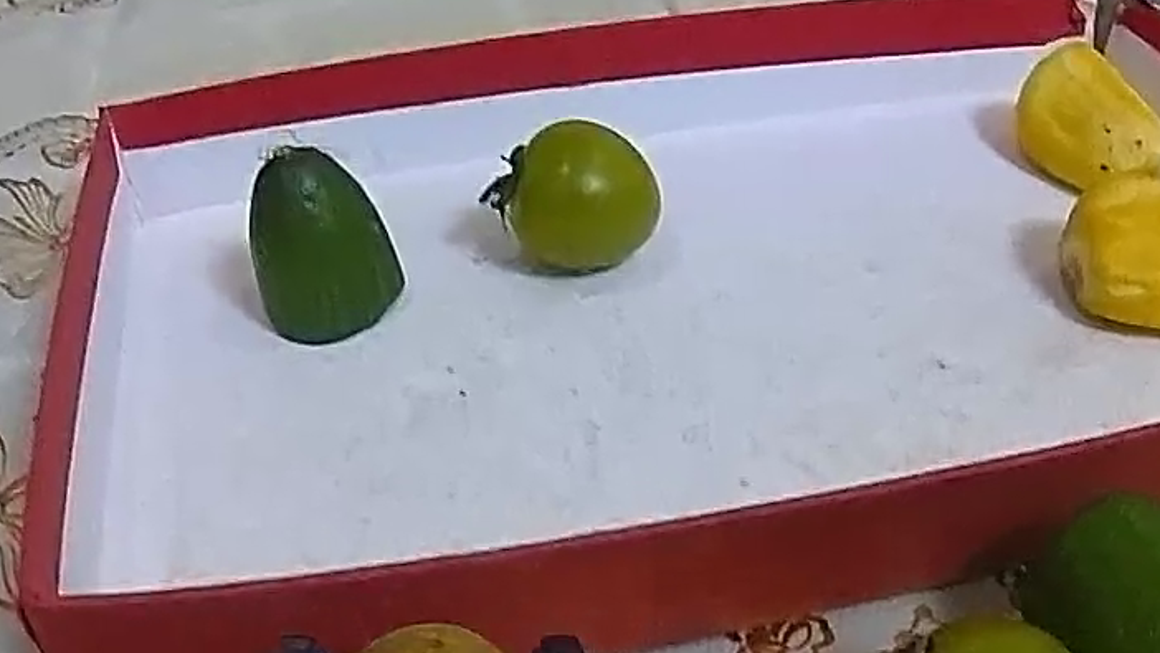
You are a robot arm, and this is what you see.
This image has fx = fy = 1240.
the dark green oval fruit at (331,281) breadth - 3 cm
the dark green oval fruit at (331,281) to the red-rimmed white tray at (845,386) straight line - 11 cm
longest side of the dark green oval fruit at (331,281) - 4 cm
